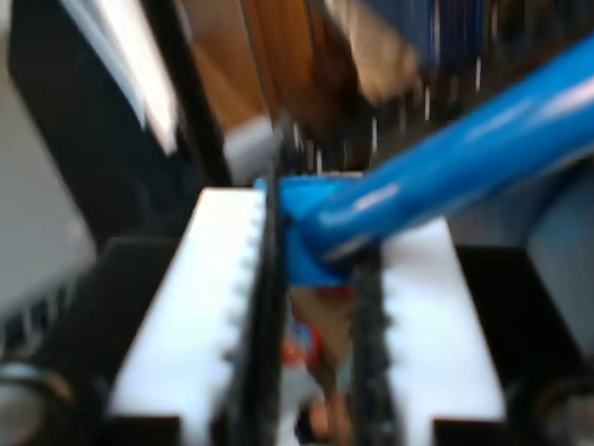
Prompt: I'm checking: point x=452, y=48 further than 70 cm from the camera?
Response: No

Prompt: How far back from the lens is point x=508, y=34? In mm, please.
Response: 526 mm

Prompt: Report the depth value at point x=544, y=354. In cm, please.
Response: 7.5 cm

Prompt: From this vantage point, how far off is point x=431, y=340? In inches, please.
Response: 2.9 in

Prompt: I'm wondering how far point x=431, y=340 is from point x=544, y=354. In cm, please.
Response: 1.2 cm

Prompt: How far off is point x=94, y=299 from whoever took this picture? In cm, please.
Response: 8.5 cm

